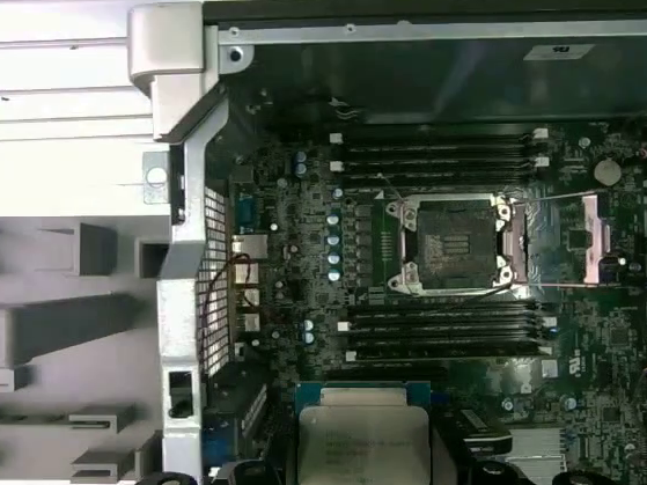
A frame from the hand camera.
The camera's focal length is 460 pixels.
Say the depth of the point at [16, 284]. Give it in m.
Roughly 0.365 m
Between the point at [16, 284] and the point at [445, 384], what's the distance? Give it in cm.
Roughly 34.3 cm
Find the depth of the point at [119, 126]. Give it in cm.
Roughly 37.5 cm
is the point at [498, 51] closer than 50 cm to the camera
Yep
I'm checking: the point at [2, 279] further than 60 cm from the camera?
Nope
